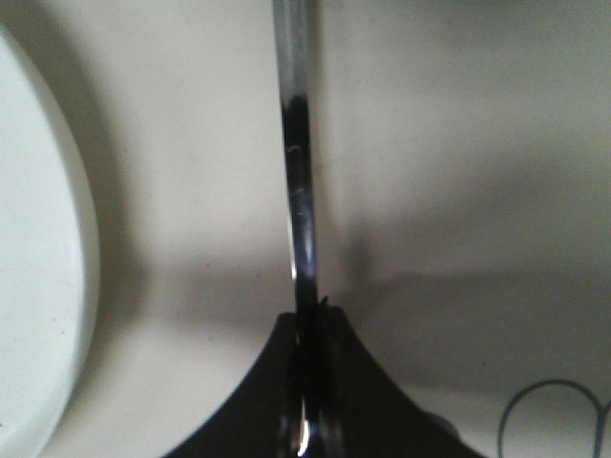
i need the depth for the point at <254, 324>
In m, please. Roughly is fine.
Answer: 0.13 m, roughly.
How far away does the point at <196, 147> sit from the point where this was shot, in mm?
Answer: Maybe 125 mm.
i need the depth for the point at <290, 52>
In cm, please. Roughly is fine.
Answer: Roughly 12 cm.
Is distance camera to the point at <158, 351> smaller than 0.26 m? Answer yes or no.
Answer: yes
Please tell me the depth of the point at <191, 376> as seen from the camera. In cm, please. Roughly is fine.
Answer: Looks like 14 cm.
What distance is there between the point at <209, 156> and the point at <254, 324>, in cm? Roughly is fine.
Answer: The distance is about 5 cm.
